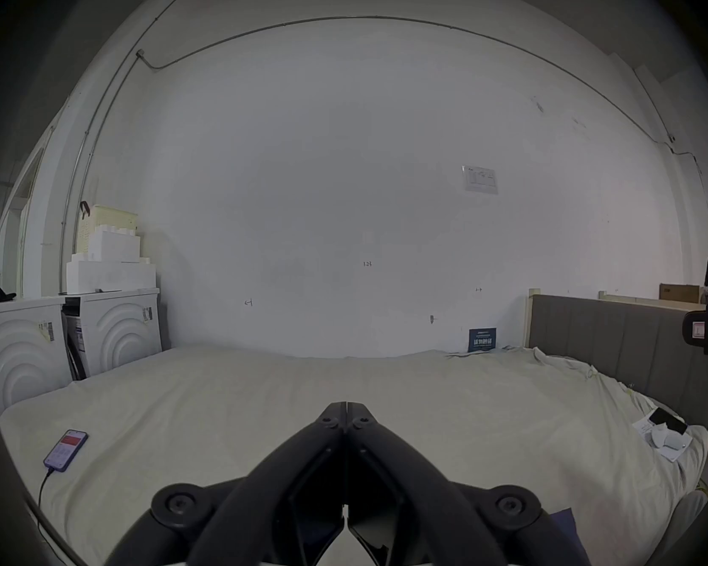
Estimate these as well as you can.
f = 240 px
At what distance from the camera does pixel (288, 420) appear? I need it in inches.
21.2 in or so.
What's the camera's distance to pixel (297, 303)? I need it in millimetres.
1225 mm, roughly.
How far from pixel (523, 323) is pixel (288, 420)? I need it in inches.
It comes to 53.5 in.
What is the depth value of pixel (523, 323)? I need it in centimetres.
I'd estimate 120.0 cm.
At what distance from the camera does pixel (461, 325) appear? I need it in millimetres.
Close to 1209 mm.
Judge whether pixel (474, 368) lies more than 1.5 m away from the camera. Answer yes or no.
no
